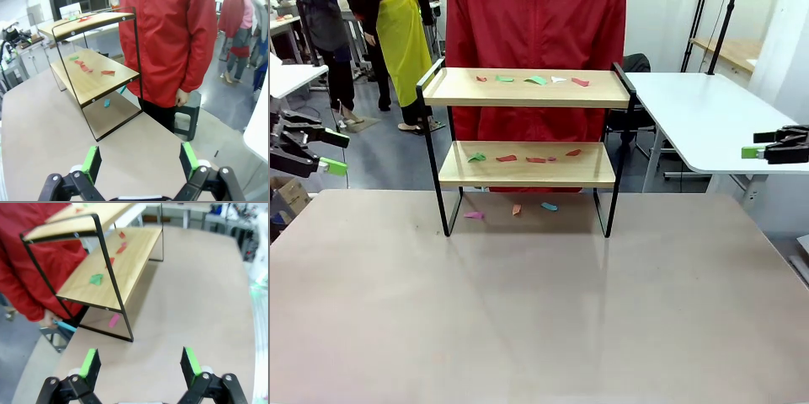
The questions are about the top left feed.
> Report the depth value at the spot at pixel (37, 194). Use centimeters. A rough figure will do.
Close to 33cm.
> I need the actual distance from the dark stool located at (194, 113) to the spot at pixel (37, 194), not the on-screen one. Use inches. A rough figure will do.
Approximately 46in.
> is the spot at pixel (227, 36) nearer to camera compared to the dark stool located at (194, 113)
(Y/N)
N.
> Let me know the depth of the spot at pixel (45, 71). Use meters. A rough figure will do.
That's 0.94m.
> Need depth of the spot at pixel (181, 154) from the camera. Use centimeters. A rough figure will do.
It's 13cm away.
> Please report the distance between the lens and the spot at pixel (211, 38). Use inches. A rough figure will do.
Approximately 18in.
